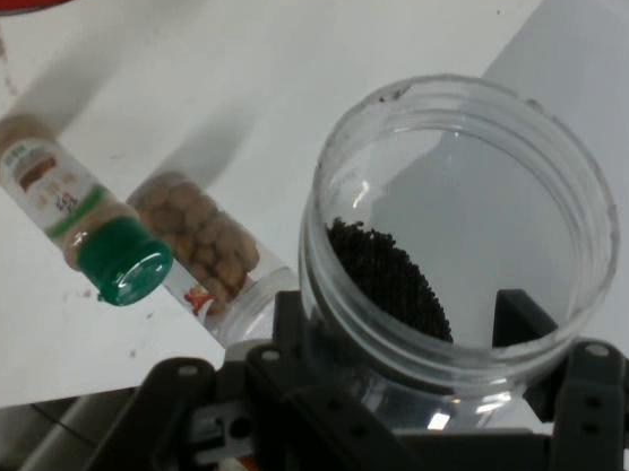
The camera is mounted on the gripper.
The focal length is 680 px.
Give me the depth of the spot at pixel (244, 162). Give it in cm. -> 50.8 centimeters.
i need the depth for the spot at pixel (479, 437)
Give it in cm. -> 11.7 centimeters.
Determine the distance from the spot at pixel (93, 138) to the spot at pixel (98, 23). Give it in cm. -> 6.9 centimeters.
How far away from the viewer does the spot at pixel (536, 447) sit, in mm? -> 115 millimeters.
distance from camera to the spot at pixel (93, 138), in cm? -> 36.9 centimeters.
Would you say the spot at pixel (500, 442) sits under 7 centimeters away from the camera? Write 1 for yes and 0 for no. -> 0
